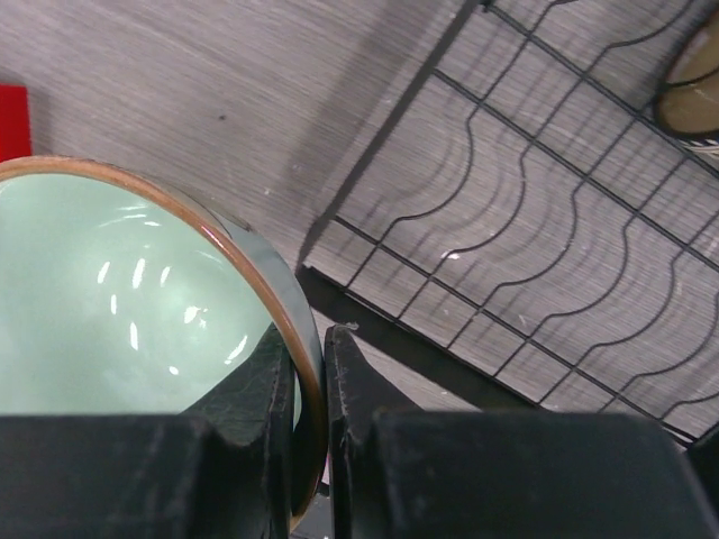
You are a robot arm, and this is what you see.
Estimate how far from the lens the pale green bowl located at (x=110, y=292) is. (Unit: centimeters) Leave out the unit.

14.7

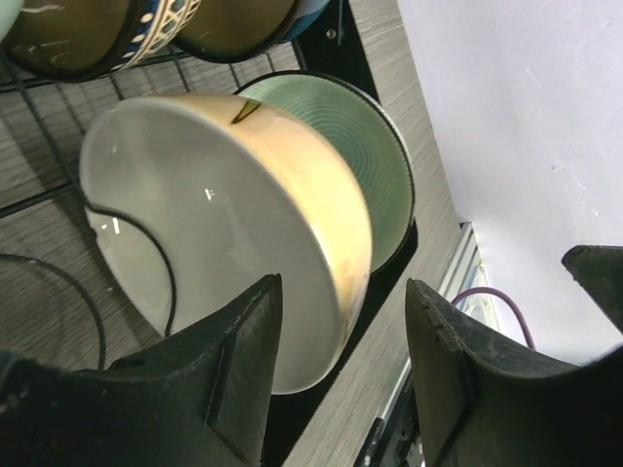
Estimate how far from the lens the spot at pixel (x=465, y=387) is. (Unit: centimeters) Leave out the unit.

6.7

